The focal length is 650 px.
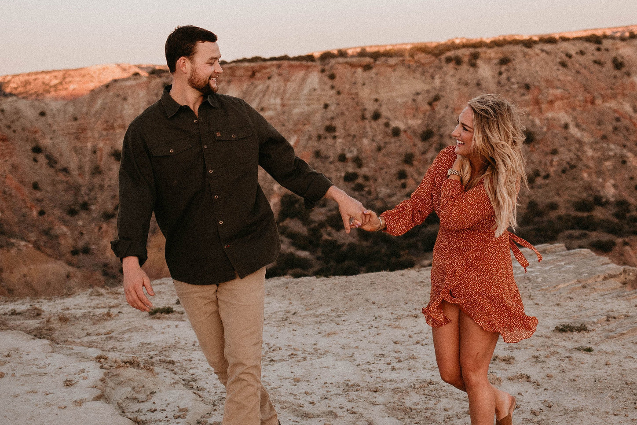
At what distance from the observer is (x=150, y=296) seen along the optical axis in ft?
11.5

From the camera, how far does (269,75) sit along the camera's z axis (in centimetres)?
3415

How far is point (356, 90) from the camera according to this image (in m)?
33.0

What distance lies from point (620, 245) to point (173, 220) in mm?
19046

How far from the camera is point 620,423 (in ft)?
16.1

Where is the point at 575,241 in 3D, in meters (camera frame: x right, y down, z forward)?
(8.53, 0.96, 20.69)

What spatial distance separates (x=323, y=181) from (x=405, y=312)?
5.84 metres

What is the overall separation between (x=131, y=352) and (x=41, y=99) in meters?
32.0

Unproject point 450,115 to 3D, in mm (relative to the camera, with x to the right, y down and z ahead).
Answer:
(6516, -4785, 31227)

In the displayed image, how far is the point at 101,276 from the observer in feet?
90.0

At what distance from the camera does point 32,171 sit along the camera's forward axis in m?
31.8

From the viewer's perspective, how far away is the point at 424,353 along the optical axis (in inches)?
286

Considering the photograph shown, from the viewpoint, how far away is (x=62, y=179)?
32071 millimetres

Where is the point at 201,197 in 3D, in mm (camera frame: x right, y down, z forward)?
(-622, -82, 3602)

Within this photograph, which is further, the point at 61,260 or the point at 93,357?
the point at 61,260

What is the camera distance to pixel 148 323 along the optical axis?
903cm

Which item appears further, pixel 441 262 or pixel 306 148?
pixel 306 148

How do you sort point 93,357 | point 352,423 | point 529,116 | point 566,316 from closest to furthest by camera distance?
point 352,423 → point 93,357 → point 566,316 → point 529,116

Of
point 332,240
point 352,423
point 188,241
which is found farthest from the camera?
point 332,240

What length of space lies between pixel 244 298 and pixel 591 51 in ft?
117

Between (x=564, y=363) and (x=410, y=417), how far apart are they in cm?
245

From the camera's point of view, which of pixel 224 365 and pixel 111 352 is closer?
pixel 224 365

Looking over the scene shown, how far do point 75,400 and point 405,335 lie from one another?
4.31 metres
